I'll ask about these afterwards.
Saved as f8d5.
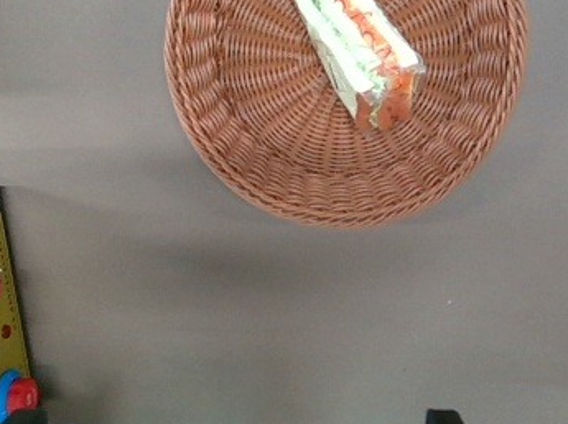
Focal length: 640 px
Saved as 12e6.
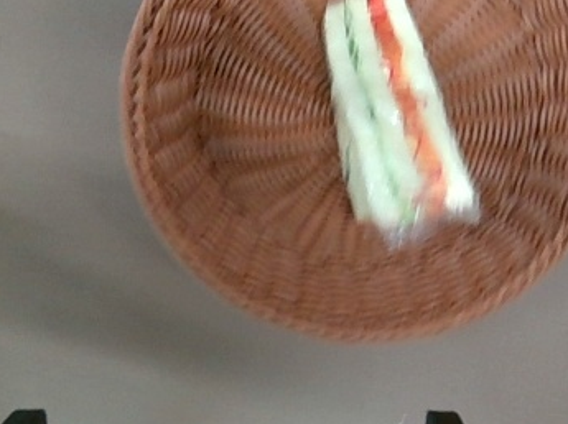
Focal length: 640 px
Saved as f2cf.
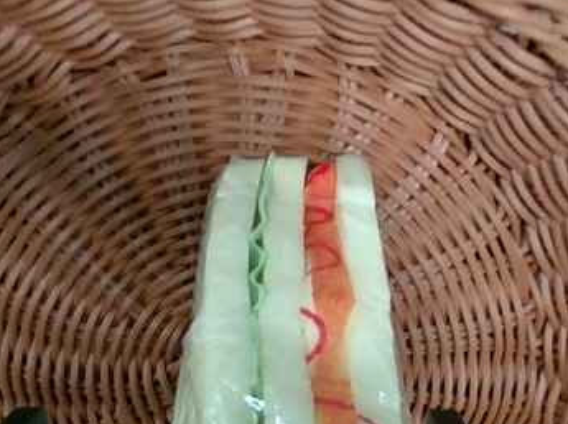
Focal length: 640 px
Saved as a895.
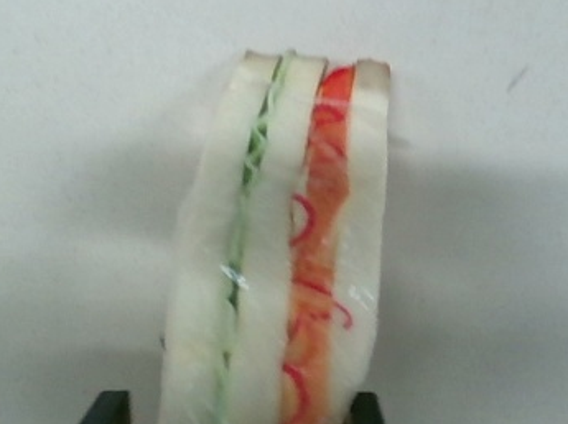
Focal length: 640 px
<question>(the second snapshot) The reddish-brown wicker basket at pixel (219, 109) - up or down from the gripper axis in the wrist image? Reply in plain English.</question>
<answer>It has to go up to point at the reddish-brown wicker basket at pixel (219, 109).</answer>
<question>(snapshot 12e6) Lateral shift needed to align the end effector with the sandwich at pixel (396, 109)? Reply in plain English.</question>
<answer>69mm to the right or so.</answer>
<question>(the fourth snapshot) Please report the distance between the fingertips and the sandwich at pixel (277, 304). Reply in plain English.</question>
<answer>The fingertips are 41mm from the sandwich at pixel (277, 304).</answer>
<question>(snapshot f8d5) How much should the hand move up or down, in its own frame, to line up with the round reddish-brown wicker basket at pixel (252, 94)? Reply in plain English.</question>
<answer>That's 91mm up, gripper frame.</answer>
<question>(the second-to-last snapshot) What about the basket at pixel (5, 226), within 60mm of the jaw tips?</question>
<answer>no</answer>
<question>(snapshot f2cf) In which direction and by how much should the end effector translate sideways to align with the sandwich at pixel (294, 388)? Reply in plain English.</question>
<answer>Maybe 13mm to the right.</answer>
